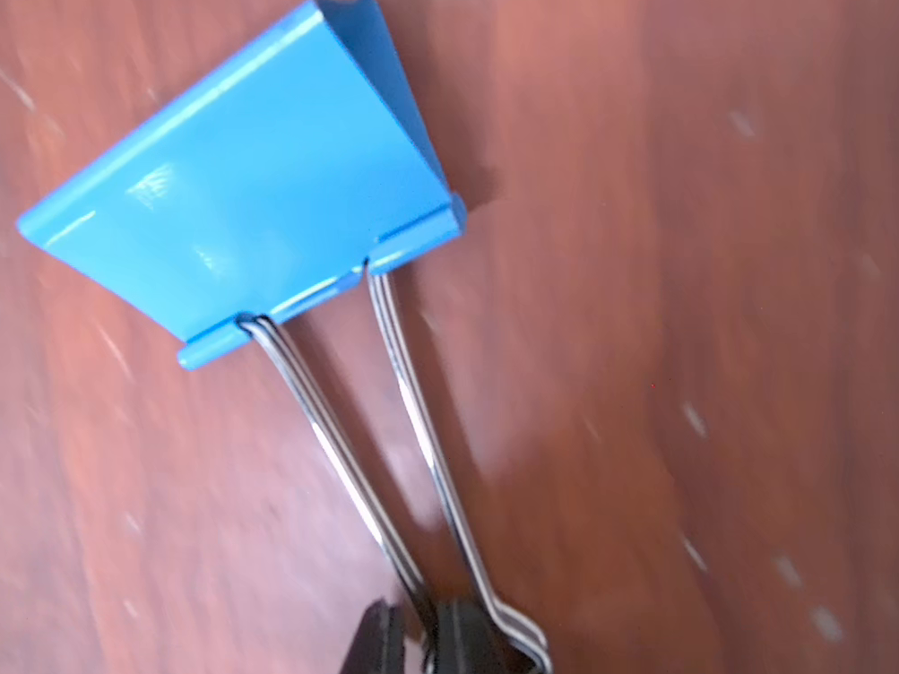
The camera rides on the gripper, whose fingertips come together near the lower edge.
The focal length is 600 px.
right of the claw: the blue binder clip at [246, 188]?
Options: Yes | No

No

What's the vertical misalignment between the gripper heading and the blue binder clip at [246, 188], seen in the wrist cam?
Options: down 6.5cm | up 6.5cm

up 6.5cm

What is the forward (approach-axis) distance from the jaw tips to the blue binder clip at [246, 188]?

1.3cm

